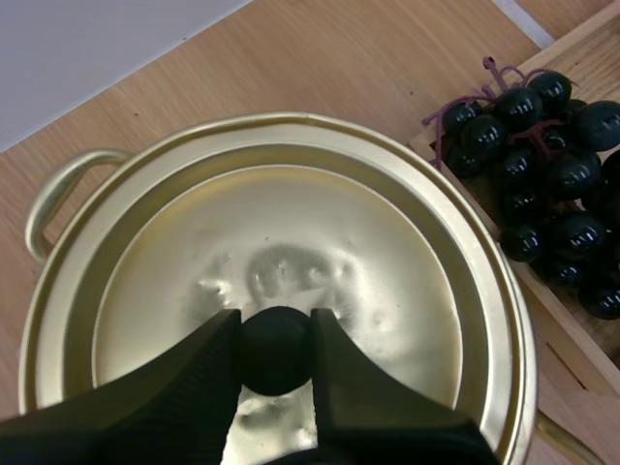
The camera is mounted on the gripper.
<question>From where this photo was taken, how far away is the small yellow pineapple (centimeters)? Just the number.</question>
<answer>no small yellow pineapple in view</answer>
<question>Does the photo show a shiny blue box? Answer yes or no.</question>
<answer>no</answer>
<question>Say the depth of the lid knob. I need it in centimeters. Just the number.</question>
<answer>11.4</answer>
